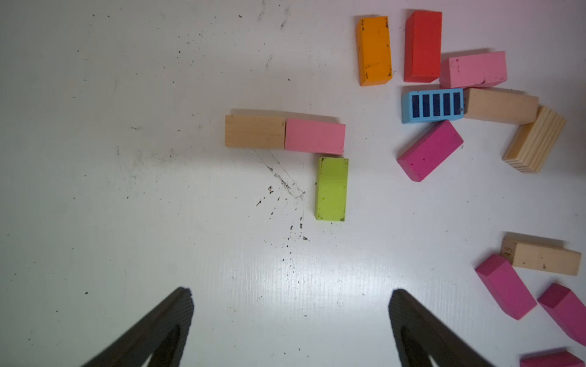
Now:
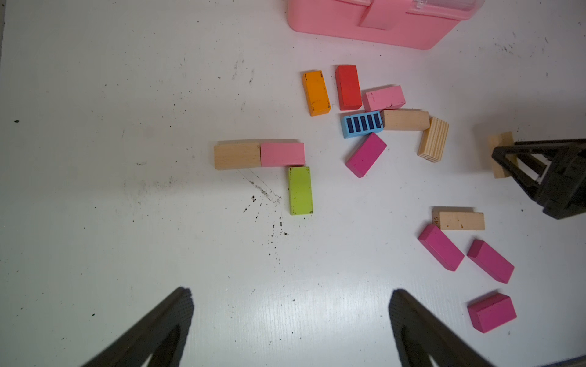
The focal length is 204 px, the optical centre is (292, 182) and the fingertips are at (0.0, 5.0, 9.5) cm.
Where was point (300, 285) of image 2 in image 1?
[315, 300]
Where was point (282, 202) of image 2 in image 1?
[306, 200]
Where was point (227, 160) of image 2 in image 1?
[241, 137]
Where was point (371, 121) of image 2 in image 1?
[447, 103]
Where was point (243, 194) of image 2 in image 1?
[258, 182]
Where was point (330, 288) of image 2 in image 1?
[351, 310]
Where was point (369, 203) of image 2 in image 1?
[420, 216]
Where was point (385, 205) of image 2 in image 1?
[442, 222]
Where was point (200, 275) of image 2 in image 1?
[199, 270]
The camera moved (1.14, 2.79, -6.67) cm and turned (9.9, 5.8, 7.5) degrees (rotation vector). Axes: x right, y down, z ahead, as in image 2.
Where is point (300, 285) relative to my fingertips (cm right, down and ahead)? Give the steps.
Same point in image 1: (315, 300)
Lens distortion: small
With the camera's turn undone = (315, 300) rotated by (-9.9, -5.8, -7.5) degrees = (315, 348)
Shift in y = 348 - 285 = 63 px
Pixels from centre = 348 - 182 = 166 px
Depth = (focal length * move down - pixels from centre * move ahead) / shift = (204 * 2.79 - 166 * (-6.67)) / 63 = (569.16 - (-1107.22)) / 63 = 1676.38 / 63 = 26.6 cm
Right of the camera ≈ 1.0 cm
Down from the camera ≈ 12.5 cm
Offset = (right, down, depth) - fingertips = (1.0, 12.5, 26.6) - (0.0, 5.0, 9.5) = (1.0, 7.5, 17.1) cm
Would the fingertips close on that exact spot? no
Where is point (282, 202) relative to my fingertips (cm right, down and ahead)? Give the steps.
Same point in image 1: (306, 200)
Lens distortion: small
With the camera's turn undone = (306, 200) rotated by (-9.9, -5.8, -7.5) degrees = (290, 236)
Shift in y = 236 - 202 = 34 px
Pixels from centre = 236 - 182 = 54 px
Depth = (focal length * move down - pixels from centre * move ahead) / shift = (204 * 2.79 - 54 * (-6.67)) / 34 = (569.16 - (-360.18)) / 34 = 929.34 / 34 = 27.3 cm
Right of the camera ≈ -1.3 cm
Down from the camera ≈ 2.5 cm
Offset = (right, down, depth) - fingertips = (-1.3, 2.5, 27.3) - (0.0, 5.0, 9.5) = (-1.3, -2.5, 17.8) cm
Would the fingertips close on that exact spot? no
